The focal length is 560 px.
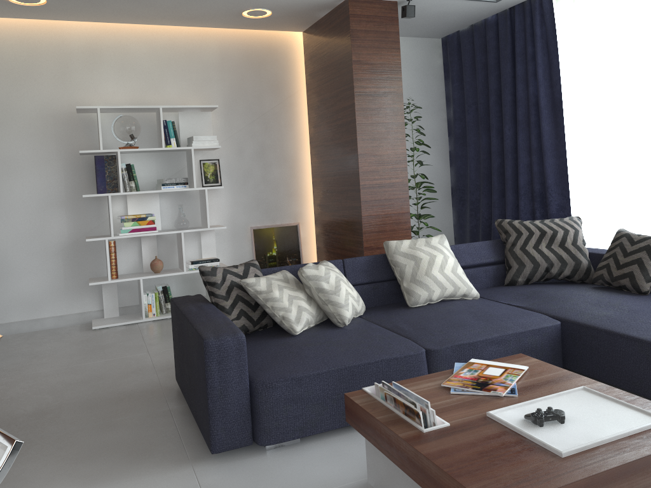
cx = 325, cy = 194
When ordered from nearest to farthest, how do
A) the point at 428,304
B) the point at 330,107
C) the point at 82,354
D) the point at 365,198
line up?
the point at 428,304 < the point at 82,354 < the point at 365,198 < the point at 330,107

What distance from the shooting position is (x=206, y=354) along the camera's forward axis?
2.23 meters

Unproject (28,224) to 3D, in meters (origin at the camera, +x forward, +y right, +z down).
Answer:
(4.65, -2.46, 0.25)

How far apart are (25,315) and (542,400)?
14.0 ft

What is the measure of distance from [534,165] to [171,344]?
337 cm

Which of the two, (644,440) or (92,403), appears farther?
(92,403)

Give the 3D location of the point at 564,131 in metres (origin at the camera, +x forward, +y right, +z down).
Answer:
(4.66, 1.98, -0.52)

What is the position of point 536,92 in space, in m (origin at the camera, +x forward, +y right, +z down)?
(4.95, 1.86, -0.89)

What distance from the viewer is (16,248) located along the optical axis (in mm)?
4615

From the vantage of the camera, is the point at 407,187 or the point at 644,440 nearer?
the point at 644,440

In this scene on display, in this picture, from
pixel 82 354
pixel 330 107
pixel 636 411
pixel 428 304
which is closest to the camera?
pixel 636 411

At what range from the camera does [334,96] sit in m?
4.88

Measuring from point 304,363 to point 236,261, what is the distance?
299 cm

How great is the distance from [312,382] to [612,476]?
1228mm

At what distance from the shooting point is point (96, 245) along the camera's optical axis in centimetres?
485

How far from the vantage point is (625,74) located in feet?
13.7

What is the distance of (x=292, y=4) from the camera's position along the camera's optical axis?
15.1 ft

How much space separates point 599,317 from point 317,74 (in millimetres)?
3262

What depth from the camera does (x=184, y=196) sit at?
514 centimetres

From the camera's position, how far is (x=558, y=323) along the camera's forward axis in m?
2.90

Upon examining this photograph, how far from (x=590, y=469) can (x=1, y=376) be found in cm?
345

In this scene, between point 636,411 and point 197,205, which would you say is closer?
point 636,411

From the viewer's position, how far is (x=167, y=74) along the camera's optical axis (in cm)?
509
